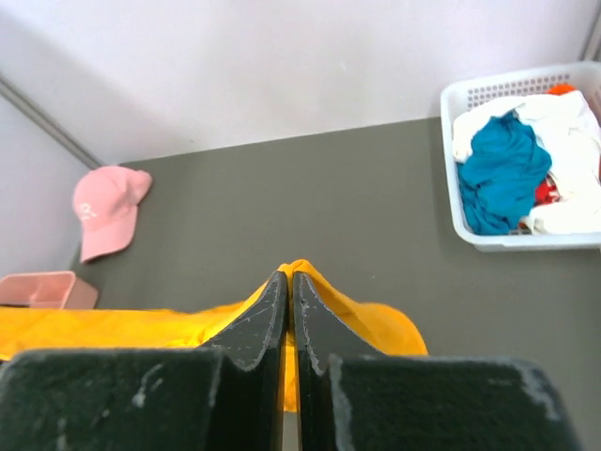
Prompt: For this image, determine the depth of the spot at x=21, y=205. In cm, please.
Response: 88.6 cm

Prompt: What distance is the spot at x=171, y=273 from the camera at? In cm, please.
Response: 80.2 cm

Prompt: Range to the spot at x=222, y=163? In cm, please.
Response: 93.6 cm

